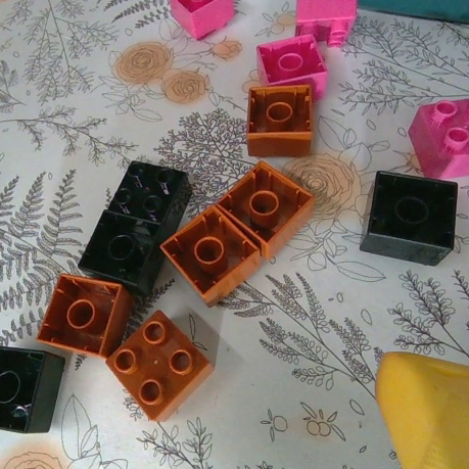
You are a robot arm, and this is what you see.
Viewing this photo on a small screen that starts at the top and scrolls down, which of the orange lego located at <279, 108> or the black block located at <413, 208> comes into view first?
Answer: the orange lego
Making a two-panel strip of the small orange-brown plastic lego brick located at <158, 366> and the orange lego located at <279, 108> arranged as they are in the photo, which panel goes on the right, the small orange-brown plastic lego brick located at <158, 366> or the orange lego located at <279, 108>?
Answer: the orange lego
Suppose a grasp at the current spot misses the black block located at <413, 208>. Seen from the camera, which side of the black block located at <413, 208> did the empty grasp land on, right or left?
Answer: left
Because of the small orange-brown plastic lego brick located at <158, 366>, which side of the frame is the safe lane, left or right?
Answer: right
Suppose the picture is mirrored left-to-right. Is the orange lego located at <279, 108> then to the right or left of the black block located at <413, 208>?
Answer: right
